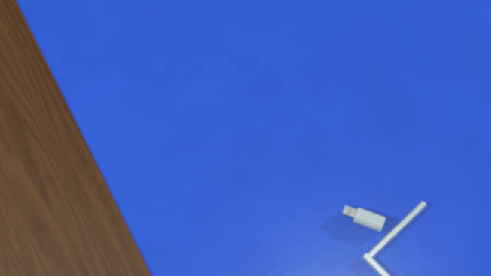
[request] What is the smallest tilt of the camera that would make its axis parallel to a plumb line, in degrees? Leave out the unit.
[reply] 21
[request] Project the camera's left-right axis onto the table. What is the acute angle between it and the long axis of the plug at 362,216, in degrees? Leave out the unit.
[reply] 23
